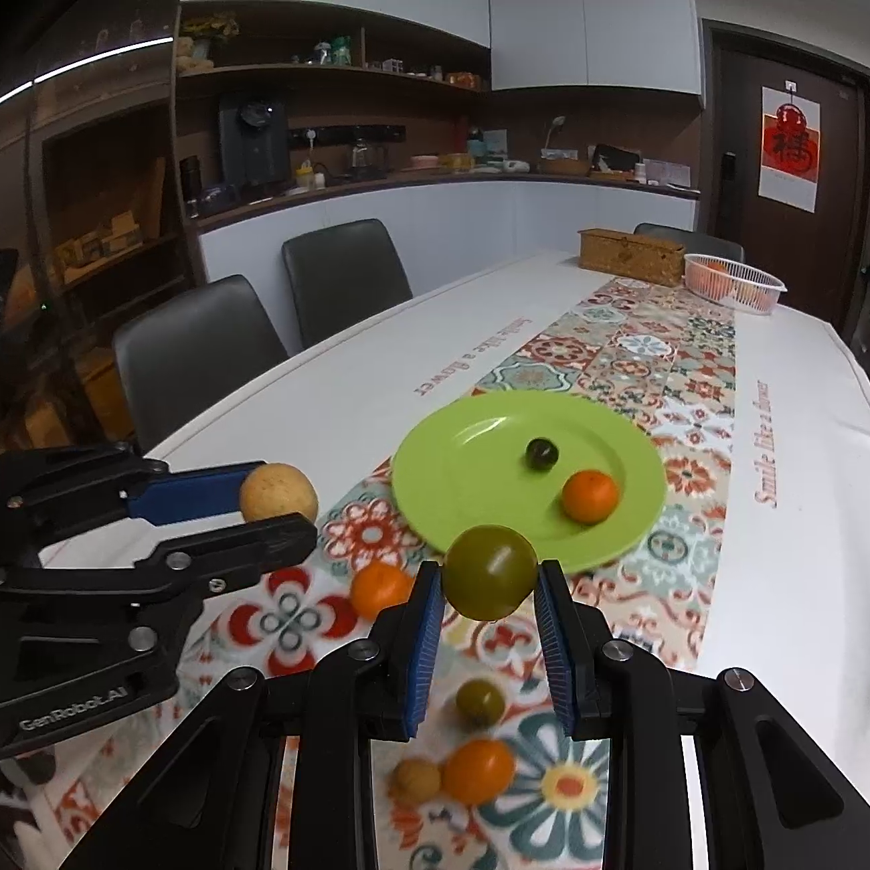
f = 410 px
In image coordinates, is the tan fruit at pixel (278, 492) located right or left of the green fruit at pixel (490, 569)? left
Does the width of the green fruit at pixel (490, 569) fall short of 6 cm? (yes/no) yes
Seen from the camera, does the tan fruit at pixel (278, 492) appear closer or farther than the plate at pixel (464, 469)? closer
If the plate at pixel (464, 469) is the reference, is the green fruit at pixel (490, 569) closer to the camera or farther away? closer
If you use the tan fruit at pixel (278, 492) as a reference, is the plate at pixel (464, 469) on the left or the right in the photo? right
